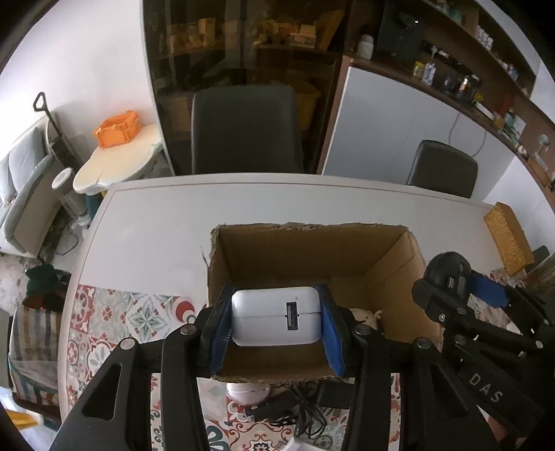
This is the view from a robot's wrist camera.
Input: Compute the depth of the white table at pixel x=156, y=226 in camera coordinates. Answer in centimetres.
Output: 39.2
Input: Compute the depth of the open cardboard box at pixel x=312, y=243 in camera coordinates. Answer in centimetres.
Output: 24.2
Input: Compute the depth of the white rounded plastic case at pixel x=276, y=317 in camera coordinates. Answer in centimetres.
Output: 9.3
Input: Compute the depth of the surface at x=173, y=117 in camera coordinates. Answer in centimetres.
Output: 87.8
